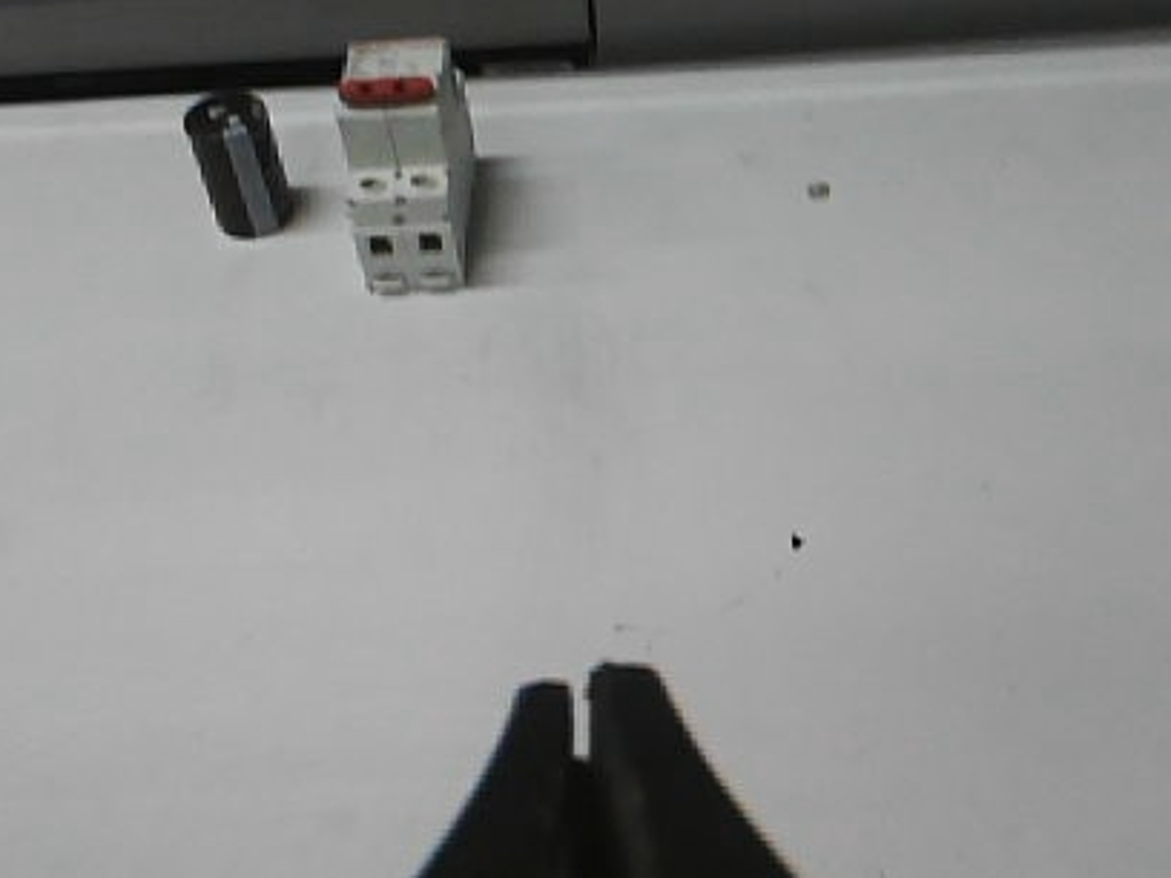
After trading the spots of the breaker and the black cylinder at 228,124, which way would the breaker have moved in the picture, left or right?
Left.
In the horizontal range covered by the black cylinder at 228,124 and the breaker, is the breaker at the left or right end?
Right.
